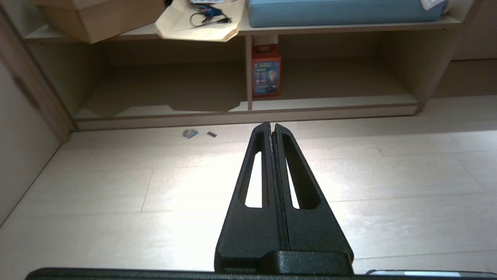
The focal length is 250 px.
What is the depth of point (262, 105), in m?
1.172
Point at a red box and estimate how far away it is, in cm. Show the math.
Location: (266, 57)
Opposite edges: (266, 45), (266, 96)
Size in the image = 96 - 45 = 51 px
True size ≈ 23.1 cm
Distance from the camera = focal length · true size / size in the image = 250 · 23.1 / 51 = 113.2 cm
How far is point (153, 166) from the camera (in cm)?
100.4
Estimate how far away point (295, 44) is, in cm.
144.4
